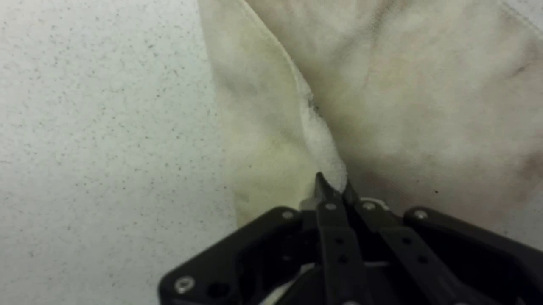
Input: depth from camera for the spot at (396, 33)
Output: From the viewpoint of this photo, the spot at (396, 33) is 19.2cm away.
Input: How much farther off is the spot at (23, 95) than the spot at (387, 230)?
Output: The spot at (23, 95) is more remote from the camera than the spot at (387, 230) by 11.8cm.
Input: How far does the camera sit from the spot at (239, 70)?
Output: In camera coordinates, the spot at (239, 70) has a depth of 20.3cm.
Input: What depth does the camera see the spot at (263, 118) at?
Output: The distance from the camera to the spot at (263, 118) comes out to 21.0cm.
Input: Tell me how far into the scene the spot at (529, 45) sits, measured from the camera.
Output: The depth at the spot at (529, 45) is 18.9cm.
